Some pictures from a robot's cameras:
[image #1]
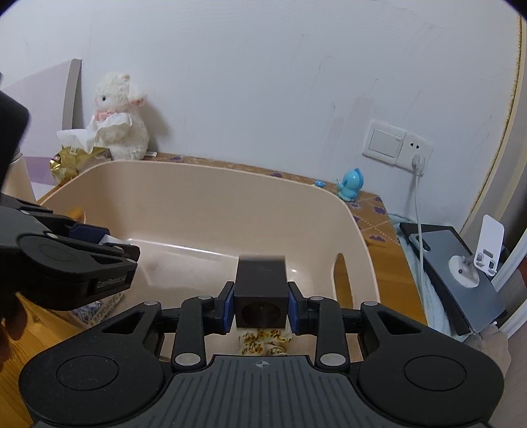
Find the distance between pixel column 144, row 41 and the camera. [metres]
The depth is 0.411 metres.
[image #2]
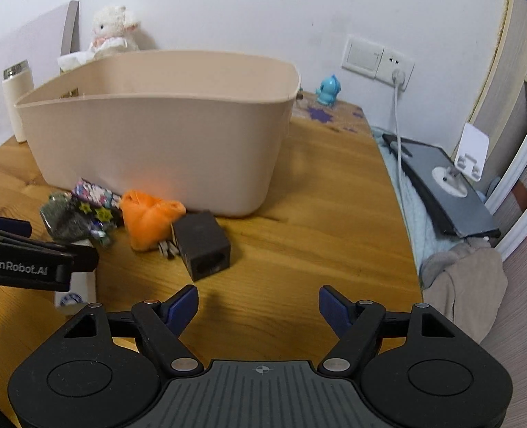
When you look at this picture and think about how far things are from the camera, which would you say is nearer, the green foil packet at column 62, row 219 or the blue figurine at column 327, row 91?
It's the green foil packet.
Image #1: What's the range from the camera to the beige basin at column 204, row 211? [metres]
About 0.291 metres from the camera.
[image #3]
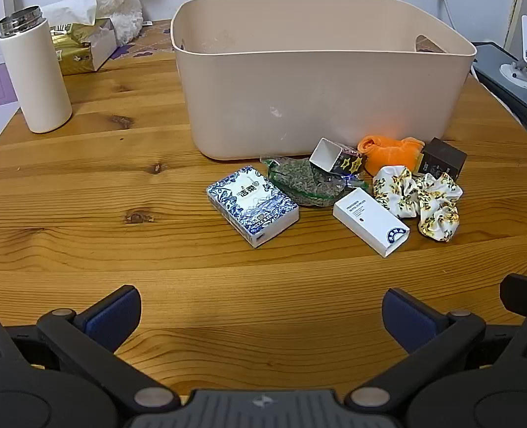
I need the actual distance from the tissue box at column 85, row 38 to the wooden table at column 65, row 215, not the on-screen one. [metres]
It's about 0.344 metres.
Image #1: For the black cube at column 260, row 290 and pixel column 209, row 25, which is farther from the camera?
Pixel column 209, row 25 is more distant.
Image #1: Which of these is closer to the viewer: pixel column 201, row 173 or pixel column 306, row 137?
Pixel column 201, row 173 is nearer.
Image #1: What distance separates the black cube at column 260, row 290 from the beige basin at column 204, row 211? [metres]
About 0.186 metres.
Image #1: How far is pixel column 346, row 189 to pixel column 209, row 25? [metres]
Looks like 0.476 metres.
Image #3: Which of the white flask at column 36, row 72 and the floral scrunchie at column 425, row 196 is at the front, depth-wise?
the floral scrunchie
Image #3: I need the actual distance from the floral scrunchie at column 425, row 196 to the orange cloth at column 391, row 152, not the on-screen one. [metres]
They're about 0.058 metres apart.
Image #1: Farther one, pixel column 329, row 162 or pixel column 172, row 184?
Pixel column 329, row 162 is more distant.
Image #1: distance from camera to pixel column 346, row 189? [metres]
Around 0.497 metres.
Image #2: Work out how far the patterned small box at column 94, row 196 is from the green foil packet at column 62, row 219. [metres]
That's roughly 0.041 metres.
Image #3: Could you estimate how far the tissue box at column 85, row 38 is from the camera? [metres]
Maybe 0.486 metres.
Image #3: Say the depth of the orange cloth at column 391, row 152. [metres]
The orange cloth at column 391, row 152 sits about 0.326 metres away.
